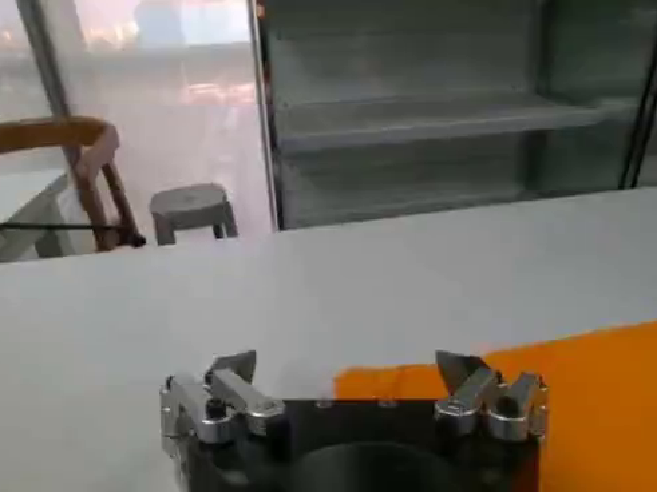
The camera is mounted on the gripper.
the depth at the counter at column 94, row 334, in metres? Roughly 0.313 m
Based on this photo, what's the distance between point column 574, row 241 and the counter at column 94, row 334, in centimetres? Roughly 41.0 cm
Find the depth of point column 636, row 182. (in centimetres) Roughly 121.9 cm
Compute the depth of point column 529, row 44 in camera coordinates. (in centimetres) Roughly 146.2 cm
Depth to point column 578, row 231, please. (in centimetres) Roughly 42.1 cm
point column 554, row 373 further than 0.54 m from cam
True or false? False
